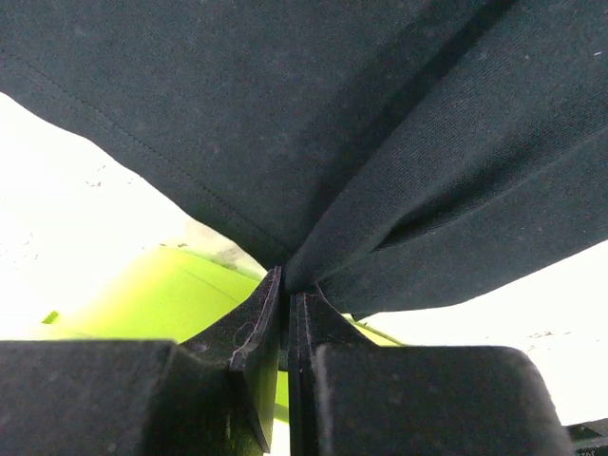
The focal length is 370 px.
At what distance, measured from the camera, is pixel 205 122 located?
0.152 metres

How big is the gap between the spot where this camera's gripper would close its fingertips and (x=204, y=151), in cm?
6.7

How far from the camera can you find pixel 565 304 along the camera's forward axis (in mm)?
180

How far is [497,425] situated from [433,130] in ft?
0.343

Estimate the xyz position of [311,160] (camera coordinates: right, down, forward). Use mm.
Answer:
(2, -30, 154)

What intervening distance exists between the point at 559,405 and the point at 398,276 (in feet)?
0.528

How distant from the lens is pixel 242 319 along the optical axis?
3.62 inches

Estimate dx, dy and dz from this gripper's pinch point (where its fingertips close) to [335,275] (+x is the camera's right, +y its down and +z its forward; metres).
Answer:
(0.021, 0.002, 0.032)

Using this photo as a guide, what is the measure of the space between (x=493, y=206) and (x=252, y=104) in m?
0.104

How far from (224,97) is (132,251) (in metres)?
0.119

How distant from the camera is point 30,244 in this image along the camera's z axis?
0.232m

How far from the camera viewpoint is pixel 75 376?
0.032 m

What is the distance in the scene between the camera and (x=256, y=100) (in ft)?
0.466

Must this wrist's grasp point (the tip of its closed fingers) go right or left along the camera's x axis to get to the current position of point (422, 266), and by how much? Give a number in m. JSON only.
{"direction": "right", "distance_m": 0.060}

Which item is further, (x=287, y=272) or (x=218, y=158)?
(x=218, y=158)

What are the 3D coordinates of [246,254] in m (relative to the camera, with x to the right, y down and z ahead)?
(-0.032, 0.012, 0.199)

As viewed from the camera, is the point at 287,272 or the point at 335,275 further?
the point at 335,275

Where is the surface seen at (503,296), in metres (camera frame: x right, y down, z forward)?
(0.099, 0.032, 0.185)

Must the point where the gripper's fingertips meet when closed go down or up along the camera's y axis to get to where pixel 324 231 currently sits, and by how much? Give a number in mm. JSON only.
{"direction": "up", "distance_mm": 19}

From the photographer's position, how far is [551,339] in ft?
0.652

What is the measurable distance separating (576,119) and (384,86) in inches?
2.41

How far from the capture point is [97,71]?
0.146m

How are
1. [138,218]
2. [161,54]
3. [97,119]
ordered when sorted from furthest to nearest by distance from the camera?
[138,218] > [97,119] > [161,54]

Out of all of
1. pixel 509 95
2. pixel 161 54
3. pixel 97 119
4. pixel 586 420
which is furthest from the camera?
pixel 586 420

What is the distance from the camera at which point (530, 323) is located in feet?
0.636

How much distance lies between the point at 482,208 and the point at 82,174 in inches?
7.36
